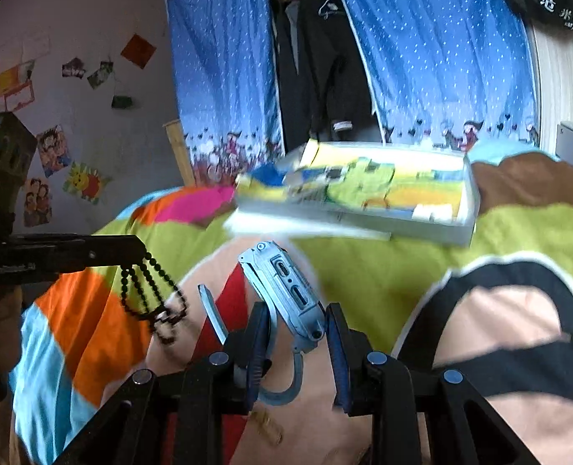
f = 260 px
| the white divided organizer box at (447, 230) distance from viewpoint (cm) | 23.4 |
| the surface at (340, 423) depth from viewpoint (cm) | 19.3 |
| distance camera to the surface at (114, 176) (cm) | 183.1 |
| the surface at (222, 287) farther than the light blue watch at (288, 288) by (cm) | 21.6 |
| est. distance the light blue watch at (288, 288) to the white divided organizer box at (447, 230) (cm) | 20.8 |
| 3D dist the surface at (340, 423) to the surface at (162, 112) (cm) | 270.4 |
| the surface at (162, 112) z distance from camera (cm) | 213.2 |
